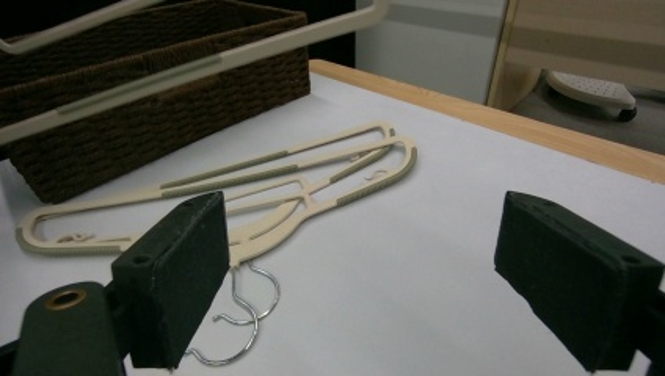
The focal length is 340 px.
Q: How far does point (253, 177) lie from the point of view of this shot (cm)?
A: 37.6 cm.
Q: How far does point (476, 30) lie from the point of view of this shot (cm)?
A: 133.9 cm.
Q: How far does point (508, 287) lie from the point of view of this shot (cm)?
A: 24.9 cm.
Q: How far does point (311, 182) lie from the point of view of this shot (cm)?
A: 36.6 cm.
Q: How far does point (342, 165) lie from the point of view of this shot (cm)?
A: 38.7 cm.
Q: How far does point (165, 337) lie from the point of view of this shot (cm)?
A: 6.6 cm.
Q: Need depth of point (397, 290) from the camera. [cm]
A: 25.5 cm.
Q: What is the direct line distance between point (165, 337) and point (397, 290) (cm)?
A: 21.1 cm.
